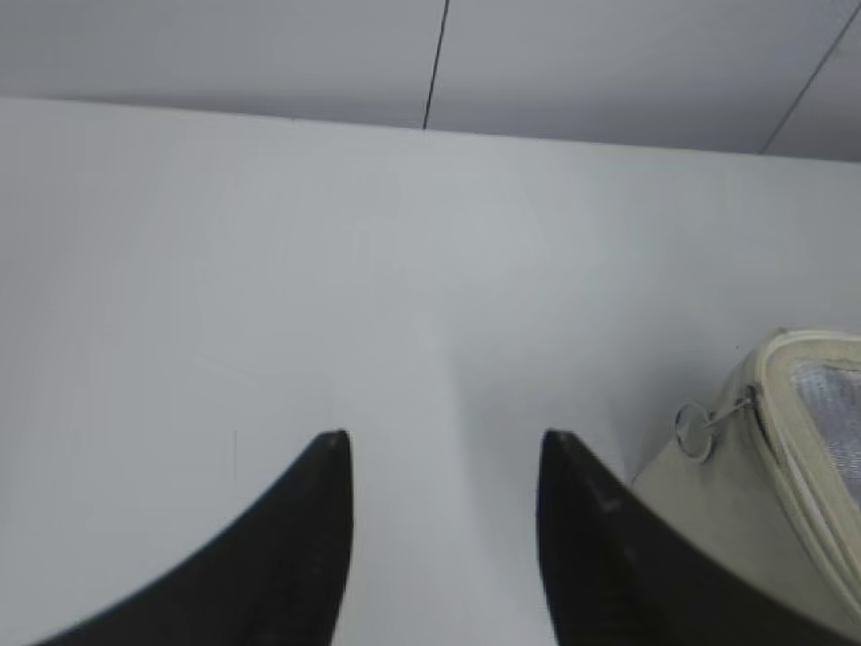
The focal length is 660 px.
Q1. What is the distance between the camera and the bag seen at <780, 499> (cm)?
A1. Approximately 27.2 centimeters.

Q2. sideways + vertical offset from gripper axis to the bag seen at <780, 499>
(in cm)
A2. 13.9 centimeters right, 9.8 centimeters down.

